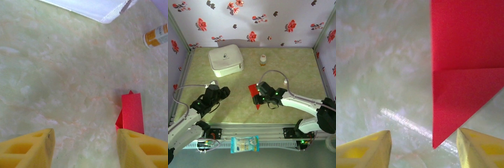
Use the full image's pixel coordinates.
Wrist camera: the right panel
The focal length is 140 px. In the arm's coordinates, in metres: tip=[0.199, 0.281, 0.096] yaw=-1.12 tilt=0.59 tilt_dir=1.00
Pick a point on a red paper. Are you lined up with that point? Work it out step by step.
Red paper: pixel (475, 64)
Going straight down, the gripper lands at: (446, 113)
Offset right in the image ≈ 0.035 m
Offset up in the image ≈ 0.055 m
Image right, in the arm's axes = (cos(yaw), sin(yaw)) = (cos(-1.12), sin(-1.12)) = (0.436, -0.900)
Image up, in the arm's axes = (-sin(yaw), cos(yaw)) = (0.900, 0.436)
Move = offset right * image right + offset up * image up = 0.035 * (0.436, -0.900) + 0.055 * (0.900, 0.436) = (0.065, -0.008) m
Target = tip + move = (0.199, 0.281) + (0.065, -0.008) = (0.264, 0.273) m
Distance to move = sqrt(0.065^2 + (-0.008)^2) = 0.065 m
Lined up (within 0.02 m)? 0.065 >= 0.02, so no
